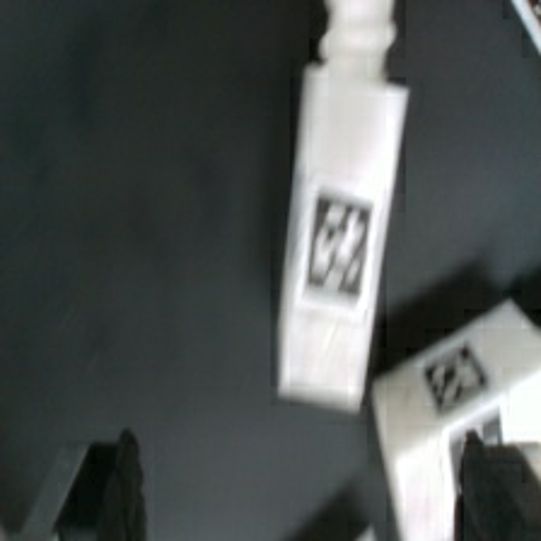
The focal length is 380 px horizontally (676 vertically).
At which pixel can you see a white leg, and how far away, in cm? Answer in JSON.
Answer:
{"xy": [339, 218], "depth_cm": 13.1}

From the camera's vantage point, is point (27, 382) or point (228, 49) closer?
point (228, 49)

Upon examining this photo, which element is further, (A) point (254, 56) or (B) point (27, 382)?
(B) point (27, 382)

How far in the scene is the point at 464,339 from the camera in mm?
166

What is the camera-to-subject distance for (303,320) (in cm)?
13.6

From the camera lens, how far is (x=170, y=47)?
0.15 metres

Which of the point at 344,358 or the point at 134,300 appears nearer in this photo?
the point at 344,358

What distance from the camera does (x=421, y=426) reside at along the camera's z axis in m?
0.15

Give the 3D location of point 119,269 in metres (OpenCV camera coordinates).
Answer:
(-0.066, 0.001, 0.164)

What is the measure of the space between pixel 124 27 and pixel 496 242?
6.35 inches

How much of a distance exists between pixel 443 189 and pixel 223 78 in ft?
0.31

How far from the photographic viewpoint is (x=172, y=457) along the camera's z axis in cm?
17.7

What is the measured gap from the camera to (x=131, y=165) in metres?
0.16

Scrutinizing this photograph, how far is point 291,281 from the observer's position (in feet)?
0.46

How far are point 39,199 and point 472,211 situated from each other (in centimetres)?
18.1

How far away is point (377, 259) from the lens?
13.3 centimetres

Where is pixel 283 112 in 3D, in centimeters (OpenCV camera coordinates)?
(0.4, -3.5, 15.4)

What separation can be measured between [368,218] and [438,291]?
5.6 cm
